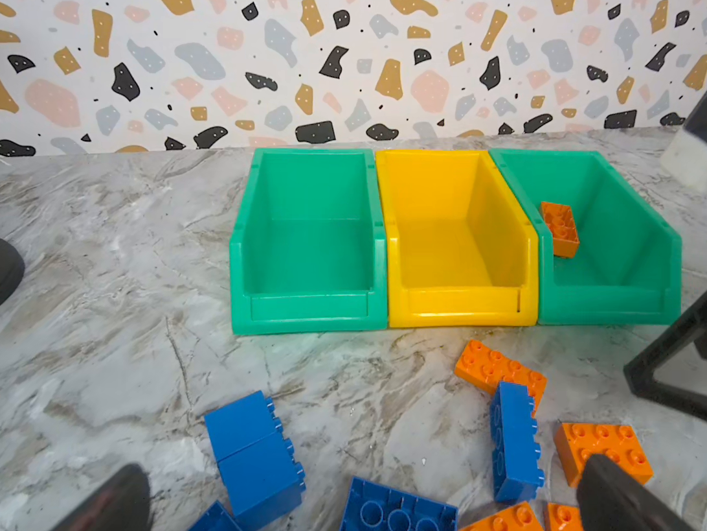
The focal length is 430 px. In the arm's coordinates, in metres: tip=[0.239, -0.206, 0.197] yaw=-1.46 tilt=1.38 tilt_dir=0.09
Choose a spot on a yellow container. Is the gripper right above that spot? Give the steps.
Yellow container: at (463, 240)
Spot straight below the gripper: below the picture
Gap right in the picture ≈ 0.124 m
Gap up in the picture ≈ 0.321 m
Picture right, in the arm's axes = (cos(yaw), sin(yaw)) = (cos(-1.46), sin(-1.46)) = (0.111, -0.994)
Picture up, in the arm's axes = (-sin(yaw), cos(yaw)) = (0.994, 0.111)
Move = gap right * picture right + gap up * picture up = 0.124 * (0.111, -0.994) + 0.321 * (0.994, 0.111) = (0.333, -0.088) m
New position = tip + move = (0.239, -0.206) + (0.333, -0.088) = (0.572, -0.294) m
Length of the move = sqrt(0.333^2 + (-0.088)^2) = 0.344 m
Lined up (within 0.02 m)? 0.344 >= 0.02, so no
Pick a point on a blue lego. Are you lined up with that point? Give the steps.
Blue lego: at (398, 529)
Spot straight below the gripper: below the picture
Gap right in the picture ≈ 0.035 m
Gap up in the picture ≈ 0.056 m
Picture right, in the arm's axes = (cos(yaw), sin(yaw)) = (cos(-1.46), sin(-1.46)) = (0.111, -0.994)
Picture up, in the arm's axes = (-sin(yaw), cos(yaw)) = (0.994, 0.111)
Move = gap right * picture right + gap up * picture up = 0.035 * (0.111, -0.994) + 0.056 * (0.994, 0.111) = (0.060, -0.029) m
New position = tip + move = (0.239, -0.206) + (0.060, -0.029) = (0.299, -0.235) m
Length of the move = sqrt(0.060^2 + (-0.029)^2) = 0.067 m
Lined up (within 0.02 m)? 0.067 >= 0.02, so no
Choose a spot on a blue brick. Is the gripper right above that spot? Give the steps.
Blue brick: at (519, 477)
Spot straight below the gripper: below the picture
Gap right in the picture ≈ 0.105 m
Gap up in the picture ≈ 0.076 m
Picture right, in the arm's axes = (cos(yaw), sin(yaw)) = (cos(-1.46), sin(-1.46)) = (0.111, -0.994)
Picture up, in the arm's axes = (-sin(yaw), cos(yaw)) = (0.994, 0.111)
Move = gap right * picture right + gap up * picture up = 0.105 * (0.111, -0.994) + 0.076 * (0.994, 0.111) = (0.087, -0.096) m
New position = tip + move = (0.239, -0.206) + (0.087, -0.096) = (0.326, -0.302) m
Length of the move = sqrt(0.087^2 + (-0.096)^2) = 0.130 m
Lined up (within 0.02 m)? 0.130 >= 0.02, so no
